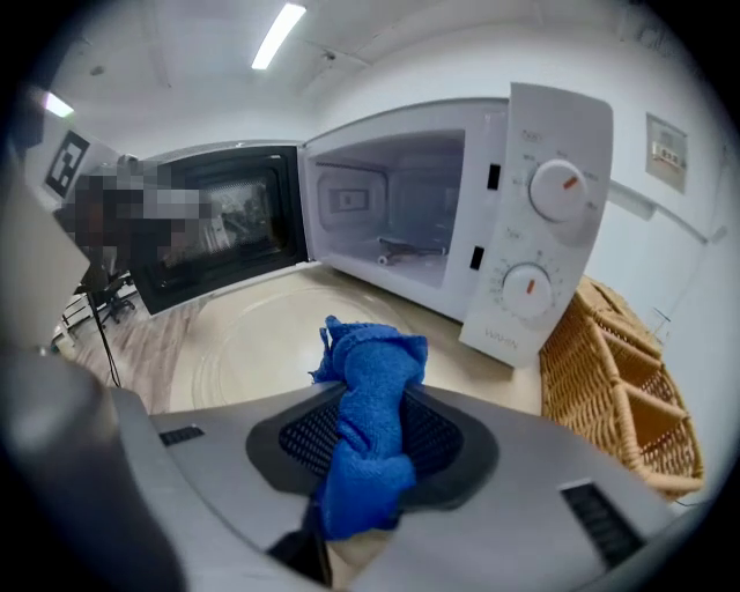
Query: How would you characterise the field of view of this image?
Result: The image has a strongly curved, fisheye-like wide-angle view with dark corners.
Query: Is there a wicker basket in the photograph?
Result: Yes, a woven wicker basket is visible on the right side.
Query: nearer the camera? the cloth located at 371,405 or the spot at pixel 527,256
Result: That would be the cloth located at 371,405.
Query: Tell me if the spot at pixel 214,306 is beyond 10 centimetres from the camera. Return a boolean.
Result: True
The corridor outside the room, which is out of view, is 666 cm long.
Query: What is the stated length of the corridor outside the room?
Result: 666 cm
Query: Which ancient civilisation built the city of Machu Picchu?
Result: The Inca civilisation
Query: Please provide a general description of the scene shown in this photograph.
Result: A gripper holds a piece of blue fabric in front of a white microwave whose door stands open. The microwave rests on a pale surface, with a woven wicker basket to its right. A white-walled room with a wooden-looking floor is visible in the background, and part of the left side has been pixelated.
